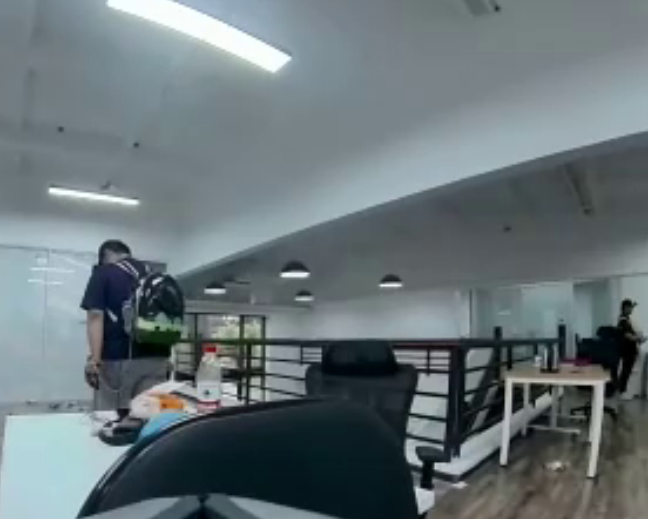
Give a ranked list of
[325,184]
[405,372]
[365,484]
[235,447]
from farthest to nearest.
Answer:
[325,184] → [405,372] → [365,484] → [235,447]

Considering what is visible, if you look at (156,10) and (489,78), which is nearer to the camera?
(156,10)

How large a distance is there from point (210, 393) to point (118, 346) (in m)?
1.293

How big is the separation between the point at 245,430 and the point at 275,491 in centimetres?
6.8

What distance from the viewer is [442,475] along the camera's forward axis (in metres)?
2.428

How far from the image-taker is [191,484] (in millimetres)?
232

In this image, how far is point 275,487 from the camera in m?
0.292

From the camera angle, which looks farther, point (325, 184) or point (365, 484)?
point (325, 184)

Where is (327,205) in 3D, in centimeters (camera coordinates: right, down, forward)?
(4.4, -55.8, 382.7)

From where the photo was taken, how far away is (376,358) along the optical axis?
1.717 metres

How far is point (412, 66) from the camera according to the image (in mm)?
3203

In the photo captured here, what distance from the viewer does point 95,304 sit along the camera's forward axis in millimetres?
1763

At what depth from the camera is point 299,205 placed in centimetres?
413.0

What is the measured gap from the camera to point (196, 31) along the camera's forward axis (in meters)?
2.001

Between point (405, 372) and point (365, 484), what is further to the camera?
point (405, 372)

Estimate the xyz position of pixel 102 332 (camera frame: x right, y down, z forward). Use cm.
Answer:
(-125.8, 39.6, 173.7)

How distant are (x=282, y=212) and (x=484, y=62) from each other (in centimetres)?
255.3

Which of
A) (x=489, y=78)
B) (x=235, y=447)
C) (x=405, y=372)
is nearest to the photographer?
(x=235, y=447)

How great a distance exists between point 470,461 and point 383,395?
5.432 ft

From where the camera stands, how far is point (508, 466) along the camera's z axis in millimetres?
2694

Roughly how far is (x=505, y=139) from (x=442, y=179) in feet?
1.857

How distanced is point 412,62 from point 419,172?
101.8cm

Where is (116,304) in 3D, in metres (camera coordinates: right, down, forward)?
(-1.189, 0.233, 1.808)
